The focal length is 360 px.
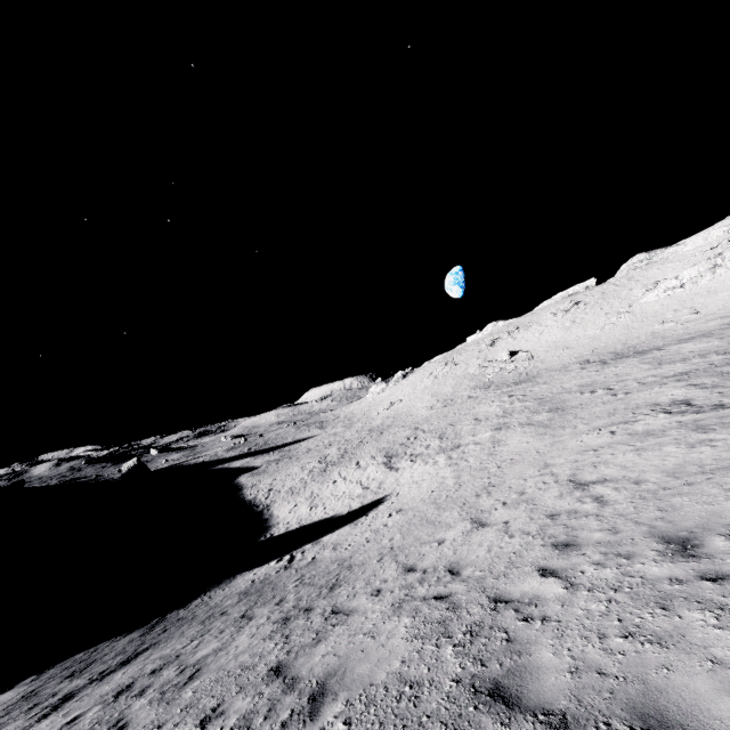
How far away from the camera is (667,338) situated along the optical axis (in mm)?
33531

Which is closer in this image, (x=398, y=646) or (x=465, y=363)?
(x=398, y=646)

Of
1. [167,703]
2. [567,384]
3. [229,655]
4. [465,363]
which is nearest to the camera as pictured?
[167,703]

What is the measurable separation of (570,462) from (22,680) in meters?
19.4

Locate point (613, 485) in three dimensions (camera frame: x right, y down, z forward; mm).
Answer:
(6526, 3166, 9602)

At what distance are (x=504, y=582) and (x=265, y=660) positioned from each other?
478 cm

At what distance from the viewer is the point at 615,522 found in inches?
288

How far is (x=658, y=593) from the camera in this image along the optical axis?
4641mm

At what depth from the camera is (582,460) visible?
1308 centimetres

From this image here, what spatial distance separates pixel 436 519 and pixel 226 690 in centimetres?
927

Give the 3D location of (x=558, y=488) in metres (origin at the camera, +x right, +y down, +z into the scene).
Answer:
(5.93, 3.79, 11.19)

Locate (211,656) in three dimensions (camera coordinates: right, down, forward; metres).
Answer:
(-3.49, 6.63, 8.30)

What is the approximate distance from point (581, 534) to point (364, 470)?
25402 mm

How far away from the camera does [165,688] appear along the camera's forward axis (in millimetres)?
7316

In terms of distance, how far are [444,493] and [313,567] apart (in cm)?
699

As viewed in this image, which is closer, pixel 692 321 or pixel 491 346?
pixel 692 321

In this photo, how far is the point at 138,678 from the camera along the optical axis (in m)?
8.49

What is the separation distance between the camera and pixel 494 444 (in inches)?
896

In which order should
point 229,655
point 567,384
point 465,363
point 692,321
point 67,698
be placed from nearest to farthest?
1. point 229,655
2. point 67,698
3. point 567,384
4. point 692,321
5. point 465,363

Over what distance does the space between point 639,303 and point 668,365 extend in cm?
2867

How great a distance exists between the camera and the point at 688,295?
40.7m

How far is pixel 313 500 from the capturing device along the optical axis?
2941cm

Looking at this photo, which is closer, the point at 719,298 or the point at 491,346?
the point at 719,298
